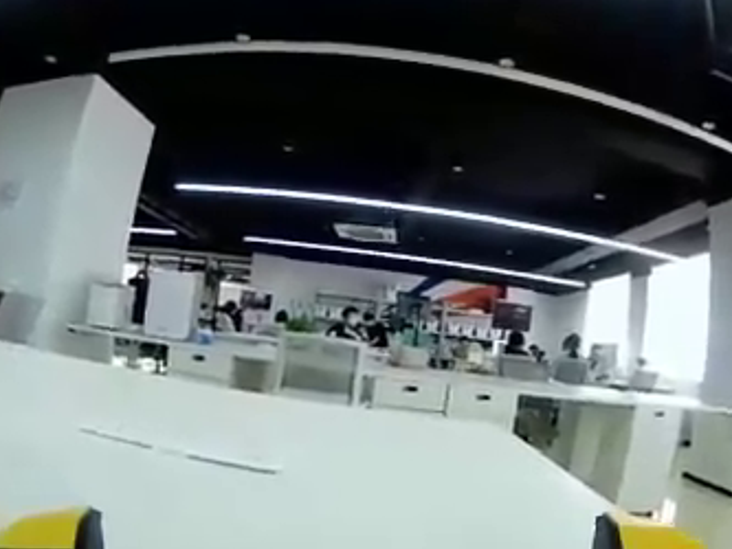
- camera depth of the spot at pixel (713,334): 3.45 m.
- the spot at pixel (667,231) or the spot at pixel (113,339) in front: The spot at pixel (113,339).
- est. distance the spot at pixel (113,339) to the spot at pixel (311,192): 3.02 m.
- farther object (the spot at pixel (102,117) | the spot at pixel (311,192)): The spot at pixel (311,192).
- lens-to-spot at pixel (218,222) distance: 5.27 m.
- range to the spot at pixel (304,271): 5.20 m.
